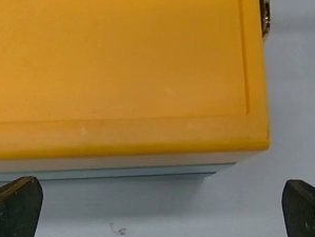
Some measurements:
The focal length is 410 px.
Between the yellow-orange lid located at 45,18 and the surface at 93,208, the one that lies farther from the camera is the surface at 93,208.
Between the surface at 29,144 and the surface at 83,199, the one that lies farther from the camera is the surface at 83,199.
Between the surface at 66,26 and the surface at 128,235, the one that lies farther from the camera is the surface at 128,235.
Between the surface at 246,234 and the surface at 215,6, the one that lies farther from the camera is the surface at 246,234.
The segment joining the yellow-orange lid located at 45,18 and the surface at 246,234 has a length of 0.289 meters.
